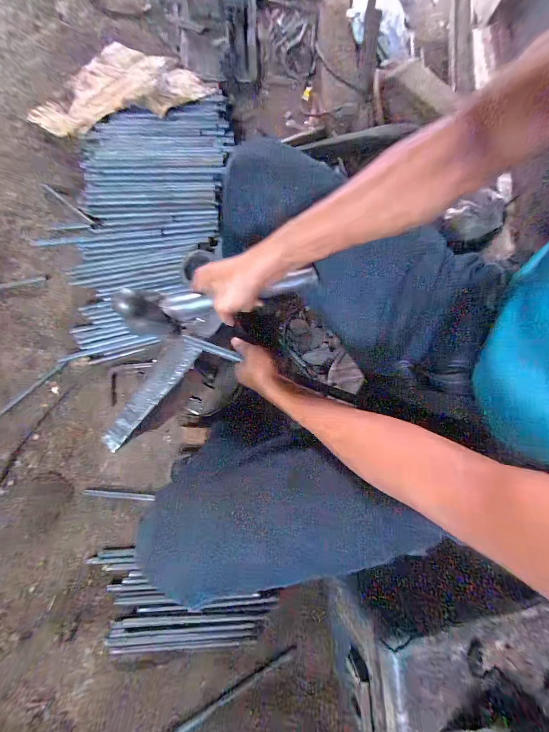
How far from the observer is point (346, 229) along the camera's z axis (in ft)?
1.08

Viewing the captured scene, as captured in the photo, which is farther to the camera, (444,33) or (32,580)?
(444,33)

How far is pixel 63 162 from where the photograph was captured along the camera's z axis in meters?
0.95

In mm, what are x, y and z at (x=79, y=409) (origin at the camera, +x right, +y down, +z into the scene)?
(-523, 118, 790)

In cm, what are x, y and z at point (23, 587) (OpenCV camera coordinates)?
(-60.4, 53.3, 71.0)

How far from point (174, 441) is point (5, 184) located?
955 millimetres

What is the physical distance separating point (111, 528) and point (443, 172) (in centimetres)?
94.2

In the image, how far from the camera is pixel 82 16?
3.511 ft

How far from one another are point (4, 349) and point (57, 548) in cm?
54.7

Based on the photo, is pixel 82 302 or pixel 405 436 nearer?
pixel 405 436

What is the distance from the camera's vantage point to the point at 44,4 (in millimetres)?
1061

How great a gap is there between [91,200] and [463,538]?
3.419 ft

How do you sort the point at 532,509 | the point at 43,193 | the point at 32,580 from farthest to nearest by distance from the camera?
the point at 43,193 > the point at 32,580 > the point at 532,509

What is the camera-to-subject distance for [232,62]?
3.302 feet

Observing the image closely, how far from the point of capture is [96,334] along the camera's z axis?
81.9cm

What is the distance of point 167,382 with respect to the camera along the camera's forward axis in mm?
482

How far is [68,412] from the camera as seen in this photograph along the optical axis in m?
0.79

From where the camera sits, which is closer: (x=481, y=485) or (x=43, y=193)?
(x=481, y=485)

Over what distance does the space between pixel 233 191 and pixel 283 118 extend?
0.43m

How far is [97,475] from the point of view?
75.6 cm

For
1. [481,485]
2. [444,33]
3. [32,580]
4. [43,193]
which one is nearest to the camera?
[481,485]

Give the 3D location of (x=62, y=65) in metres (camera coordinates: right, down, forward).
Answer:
(-0.727, -1.033, 1.013)

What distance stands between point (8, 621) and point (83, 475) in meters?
0.36
